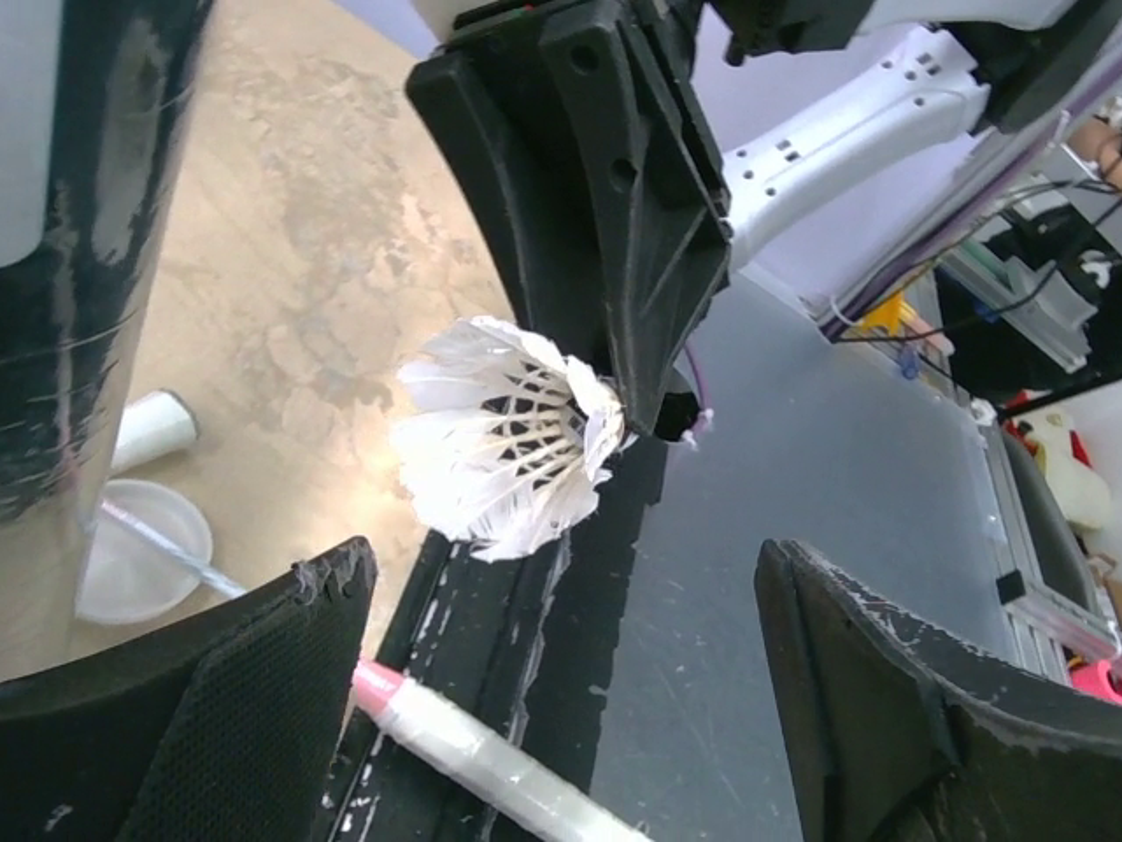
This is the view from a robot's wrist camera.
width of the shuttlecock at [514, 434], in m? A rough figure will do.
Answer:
about 0.07 meters
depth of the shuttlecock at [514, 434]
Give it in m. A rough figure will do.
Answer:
about 0.21 meters
